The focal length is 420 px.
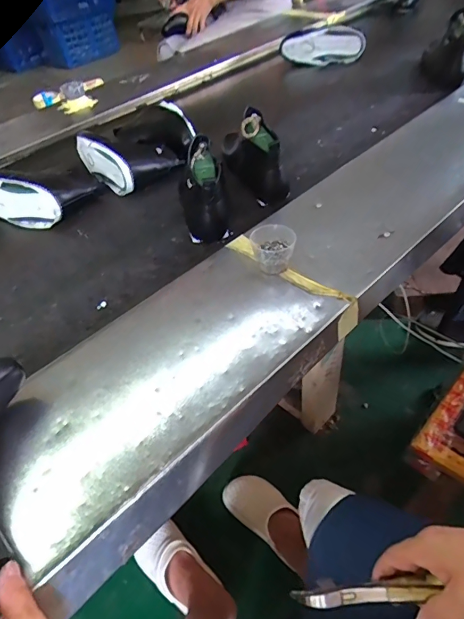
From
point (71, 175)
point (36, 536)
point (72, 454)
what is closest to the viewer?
point (36, 536)

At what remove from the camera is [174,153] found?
35.35 inches

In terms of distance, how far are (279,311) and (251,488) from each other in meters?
0.672

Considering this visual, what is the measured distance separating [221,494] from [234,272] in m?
0.703

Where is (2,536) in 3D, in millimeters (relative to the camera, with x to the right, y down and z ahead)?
(-213, 211, 391)

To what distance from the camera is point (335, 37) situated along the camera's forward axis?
123.6cm

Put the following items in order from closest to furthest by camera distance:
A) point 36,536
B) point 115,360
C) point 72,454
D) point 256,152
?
point 36,536
point 72,454
point 115,360
point 256,152

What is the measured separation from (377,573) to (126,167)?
2.538 feet

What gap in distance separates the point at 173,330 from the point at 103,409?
0.132 metres

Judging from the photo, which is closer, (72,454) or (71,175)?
(72,454)

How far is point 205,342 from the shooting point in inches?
21.19

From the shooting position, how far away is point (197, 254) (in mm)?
746

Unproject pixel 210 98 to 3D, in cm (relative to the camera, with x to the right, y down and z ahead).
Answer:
(-7.0, -68.1, 136.1)

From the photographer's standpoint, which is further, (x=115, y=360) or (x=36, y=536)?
(x=115, y=360)

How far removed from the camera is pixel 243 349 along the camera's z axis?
527mm

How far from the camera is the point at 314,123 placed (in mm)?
974

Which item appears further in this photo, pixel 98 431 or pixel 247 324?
pixel 247 324

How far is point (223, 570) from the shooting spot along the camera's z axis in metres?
1.002

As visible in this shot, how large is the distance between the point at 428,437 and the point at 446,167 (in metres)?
0.515

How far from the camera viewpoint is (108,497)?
1.372 ft

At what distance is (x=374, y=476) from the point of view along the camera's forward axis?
1150 mm

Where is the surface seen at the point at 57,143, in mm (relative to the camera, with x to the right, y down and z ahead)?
(-449, -427, 1080)

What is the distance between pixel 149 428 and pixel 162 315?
0.160 metres
